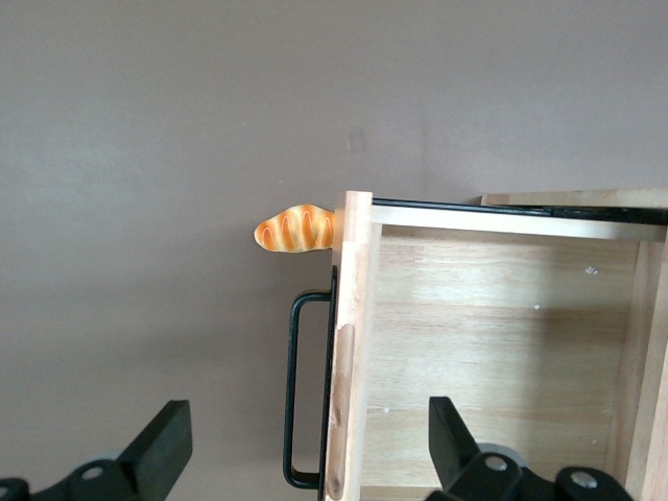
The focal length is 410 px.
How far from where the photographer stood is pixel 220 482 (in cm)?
61.0

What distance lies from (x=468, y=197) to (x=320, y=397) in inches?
14.20

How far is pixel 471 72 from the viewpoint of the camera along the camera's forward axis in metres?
0.554

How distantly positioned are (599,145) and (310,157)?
1.365 ft

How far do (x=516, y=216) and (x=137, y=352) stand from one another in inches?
20.67

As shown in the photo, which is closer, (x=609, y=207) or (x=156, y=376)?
(x=609, y=207)

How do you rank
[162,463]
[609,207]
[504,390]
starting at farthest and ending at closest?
[504,390], [609,207], [162,463]

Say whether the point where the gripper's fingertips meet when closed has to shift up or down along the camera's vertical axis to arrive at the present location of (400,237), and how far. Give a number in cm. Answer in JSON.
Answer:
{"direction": "up", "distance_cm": 6.9}

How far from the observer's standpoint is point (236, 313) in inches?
22.67

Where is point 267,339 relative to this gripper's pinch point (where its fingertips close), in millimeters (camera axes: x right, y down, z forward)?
(-88, 67, 420)

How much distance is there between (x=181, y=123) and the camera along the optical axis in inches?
21.14

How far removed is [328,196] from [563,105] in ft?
1.169

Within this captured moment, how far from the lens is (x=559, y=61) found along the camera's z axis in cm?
55.9

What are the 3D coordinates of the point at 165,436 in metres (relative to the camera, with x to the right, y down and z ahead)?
(-0.053, 0.056, 0.125)

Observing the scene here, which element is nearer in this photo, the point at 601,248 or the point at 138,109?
the point at 601,248

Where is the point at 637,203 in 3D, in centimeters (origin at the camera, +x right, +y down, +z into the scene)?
(22.1, -3.9, 29.6)

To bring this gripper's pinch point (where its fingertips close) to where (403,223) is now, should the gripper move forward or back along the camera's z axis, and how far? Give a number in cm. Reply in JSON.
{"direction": "forward", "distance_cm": 13.4}

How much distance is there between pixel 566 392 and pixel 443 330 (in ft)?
0.460

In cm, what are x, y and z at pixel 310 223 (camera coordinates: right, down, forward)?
(-3.5, -4.3, 53.0)

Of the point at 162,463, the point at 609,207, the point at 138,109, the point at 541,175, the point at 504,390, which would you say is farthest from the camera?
the point at 541,175

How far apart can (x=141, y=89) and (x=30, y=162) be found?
17.5 centimetres

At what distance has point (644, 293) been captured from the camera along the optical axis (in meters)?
0.299

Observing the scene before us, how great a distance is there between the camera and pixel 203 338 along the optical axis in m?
0.578

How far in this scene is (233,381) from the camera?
1.932 feet

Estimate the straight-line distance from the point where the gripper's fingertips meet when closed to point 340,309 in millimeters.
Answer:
108

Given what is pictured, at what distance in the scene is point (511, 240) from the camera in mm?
370

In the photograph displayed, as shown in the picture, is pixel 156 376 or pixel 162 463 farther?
pixel 156 376
